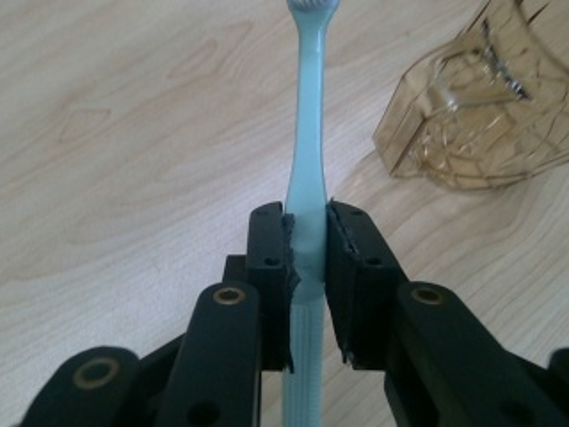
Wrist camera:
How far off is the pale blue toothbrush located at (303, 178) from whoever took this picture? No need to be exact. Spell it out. ninety-nine millimetres
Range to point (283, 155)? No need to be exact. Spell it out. two hundred thirteen millimetres
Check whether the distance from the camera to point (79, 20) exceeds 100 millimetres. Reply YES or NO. YES
